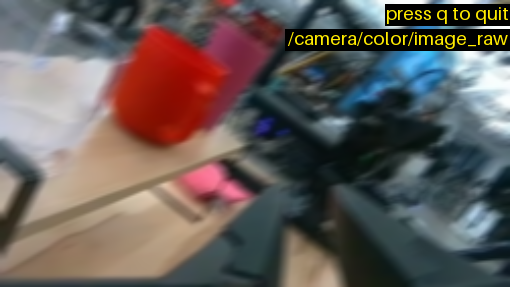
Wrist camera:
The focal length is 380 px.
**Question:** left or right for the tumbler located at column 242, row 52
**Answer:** Pretty sure it's left.

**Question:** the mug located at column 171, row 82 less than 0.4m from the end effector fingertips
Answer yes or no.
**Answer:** Yes

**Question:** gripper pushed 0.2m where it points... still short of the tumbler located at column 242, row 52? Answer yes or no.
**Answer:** Yes

